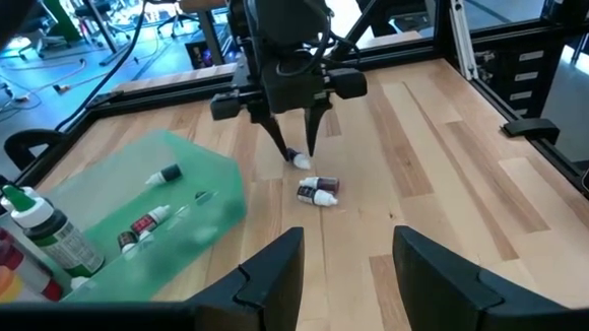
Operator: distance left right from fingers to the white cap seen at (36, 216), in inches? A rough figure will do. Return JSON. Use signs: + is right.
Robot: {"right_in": -11}
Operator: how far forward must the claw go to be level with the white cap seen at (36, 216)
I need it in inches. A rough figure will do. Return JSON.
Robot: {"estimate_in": 7}
